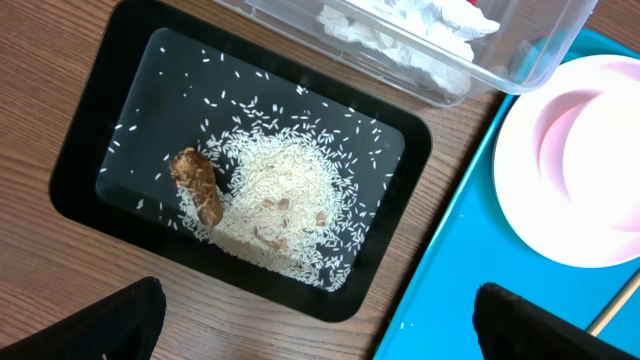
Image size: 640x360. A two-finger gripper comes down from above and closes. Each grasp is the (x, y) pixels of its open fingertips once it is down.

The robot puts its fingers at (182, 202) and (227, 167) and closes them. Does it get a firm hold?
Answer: Yes

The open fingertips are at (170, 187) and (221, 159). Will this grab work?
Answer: Yes

